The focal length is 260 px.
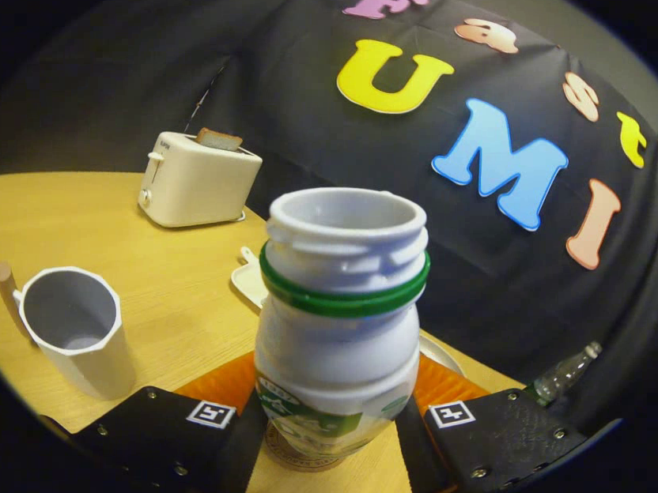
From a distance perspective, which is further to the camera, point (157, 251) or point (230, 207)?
point (230, 207)

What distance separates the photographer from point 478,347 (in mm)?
594

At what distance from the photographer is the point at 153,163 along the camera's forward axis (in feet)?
1.230

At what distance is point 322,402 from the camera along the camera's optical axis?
6.7 cm

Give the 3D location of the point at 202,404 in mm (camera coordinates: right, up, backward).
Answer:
(-45, -63, -66)

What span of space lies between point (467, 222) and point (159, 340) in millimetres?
661

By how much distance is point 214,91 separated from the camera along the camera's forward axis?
33.43 inches

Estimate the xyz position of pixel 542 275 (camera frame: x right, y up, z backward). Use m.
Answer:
(0.561, -0.089, -0.506)

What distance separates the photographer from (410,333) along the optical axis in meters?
0.074

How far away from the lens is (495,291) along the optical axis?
0.566 m

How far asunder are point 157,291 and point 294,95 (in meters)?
0.781

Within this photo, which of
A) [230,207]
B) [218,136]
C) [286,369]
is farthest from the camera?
[230,207]

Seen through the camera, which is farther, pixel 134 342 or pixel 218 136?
pixel 218 136

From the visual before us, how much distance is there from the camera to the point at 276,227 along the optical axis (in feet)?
0.212

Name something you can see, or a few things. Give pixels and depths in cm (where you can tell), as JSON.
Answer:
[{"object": "toaster", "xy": [194, 181], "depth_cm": 40.3}, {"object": "orange mat", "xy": [221, 382], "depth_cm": 9.2}, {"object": "white plate", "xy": [247, 278], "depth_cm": 37.1}, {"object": "coaster", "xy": [307, 461]}]

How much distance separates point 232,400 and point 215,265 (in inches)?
13.37

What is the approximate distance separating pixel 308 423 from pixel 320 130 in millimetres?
779

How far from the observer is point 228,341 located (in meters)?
0.254
